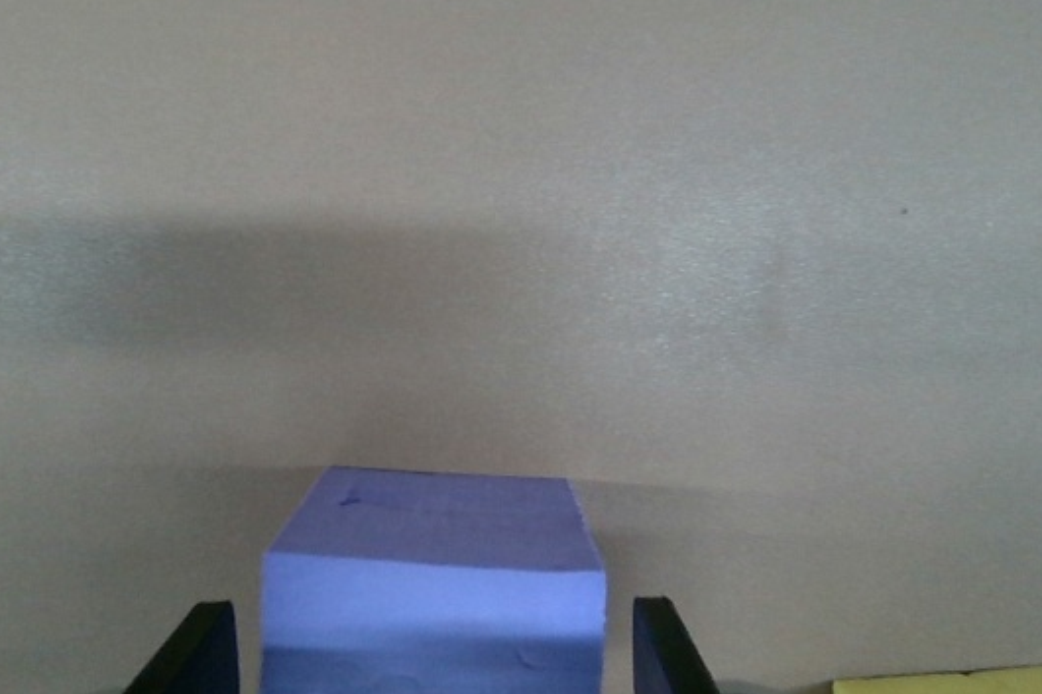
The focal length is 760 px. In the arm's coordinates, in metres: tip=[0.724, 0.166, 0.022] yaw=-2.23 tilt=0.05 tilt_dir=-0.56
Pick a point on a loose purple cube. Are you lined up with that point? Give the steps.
Loose purple cube: at (435, 547)
Spot straight below the gripper: (434, 620)
Error right in the picture ≈ 0.003 m
Error up in the picture ≈ 0.025 m
Picture right, in the arm's axes = (cos(yaw), sin(yaw)) = (cos(-2.23), sin(-2.23)) = (-0.612, -0.790)
Picture up, in the arm's axes = (-sin(yaw), cos(yaw)) = (0.790, -0.612)
Move = error right × picture right + error up × picture up = 0.003 × (-0.612, -0.790) + 0.025 × (0.790, -0.612) = (0.018, -0.018) m
Target = tip + move = (0.724, 0.166) + (0.018, -0.018) = (0.742, 0.148) m
Length of the move = √(0.018² + (-0.018)²) = 0.025 m
Lined up (within 0.02 m)? 0.025 ≥ 0.02, so no
